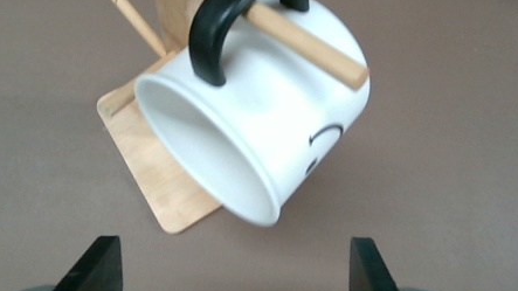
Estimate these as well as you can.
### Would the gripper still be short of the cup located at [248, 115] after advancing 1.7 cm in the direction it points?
Yes.

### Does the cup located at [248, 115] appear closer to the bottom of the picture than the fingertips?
No.

